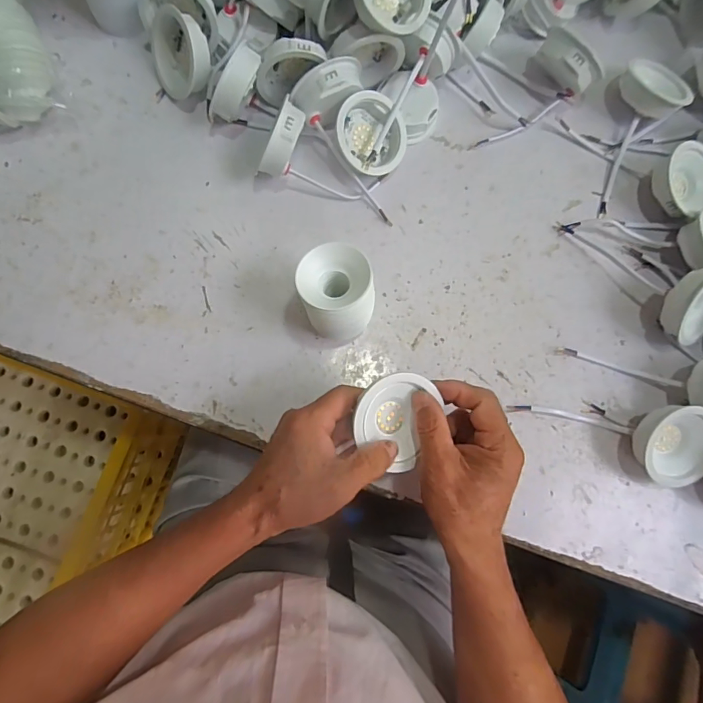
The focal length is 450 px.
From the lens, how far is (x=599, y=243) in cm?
44.4

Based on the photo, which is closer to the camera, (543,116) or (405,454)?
(405,454)

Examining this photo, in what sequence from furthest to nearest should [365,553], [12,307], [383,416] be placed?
[365,553] > [12,307] > [383,416]

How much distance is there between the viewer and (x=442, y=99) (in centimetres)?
46.2

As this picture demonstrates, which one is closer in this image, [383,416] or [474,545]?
[474,545]

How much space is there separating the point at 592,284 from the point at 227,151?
1.241 feet

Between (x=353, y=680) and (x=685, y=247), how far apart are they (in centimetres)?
45.4

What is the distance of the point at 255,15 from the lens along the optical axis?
43.3cm

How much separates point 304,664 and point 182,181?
0.412 m

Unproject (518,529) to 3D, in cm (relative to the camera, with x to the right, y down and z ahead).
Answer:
(14.3, 15.3, 39.7)

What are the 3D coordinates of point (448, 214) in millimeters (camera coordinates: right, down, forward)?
(94, -135, 446)

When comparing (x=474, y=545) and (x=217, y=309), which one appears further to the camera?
(x=217, y=309)

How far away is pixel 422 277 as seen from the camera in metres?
0.431

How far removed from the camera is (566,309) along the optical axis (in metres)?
0.437

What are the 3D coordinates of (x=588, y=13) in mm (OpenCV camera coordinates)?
(256, -368, 499)

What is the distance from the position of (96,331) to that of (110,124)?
207 millimetres

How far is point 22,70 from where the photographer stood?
0.381 m

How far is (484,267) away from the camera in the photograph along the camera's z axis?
43.9 cm

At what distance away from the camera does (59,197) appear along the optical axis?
1.370ft

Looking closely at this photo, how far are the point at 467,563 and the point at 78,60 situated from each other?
576 mm

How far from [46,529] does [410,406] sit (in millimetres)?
1069

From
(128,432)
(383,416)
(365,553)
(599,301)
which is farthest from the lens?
(128,432)

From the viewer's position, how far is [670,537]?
15.91 inches
